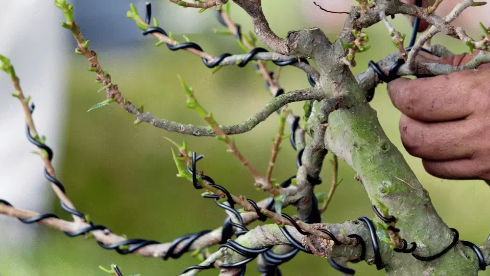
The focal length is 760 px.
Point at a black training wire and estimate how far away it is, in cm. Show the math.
Location: (223, 54)
Edge pixels: (145, 21), (314, 80)
Size in the image = sqrt((314 - 145)^2 + (80 - 21)^2) = 179 px
Actual size ≈ 8.6 cm
Depth = focal length * actual size / size in the image = 760 * 8.6 / 179 = 36.5 cm
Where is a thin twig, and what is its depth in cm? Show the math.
Location: (276, 144)
Edge pixels: (266, 182), (286, 108)
Size in the image = sqrt((286 - 266)^2 + (182 - 108)^2) = 77 px
Actual size ≈ 3.1 cm
Depth = focal length * actual size / size in the image = 760 * 3.1 / 77 = 30.6 cm
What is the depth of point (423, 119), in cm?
35.1
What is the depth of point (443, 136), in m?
0.34
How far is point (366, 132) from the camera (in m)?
0.33
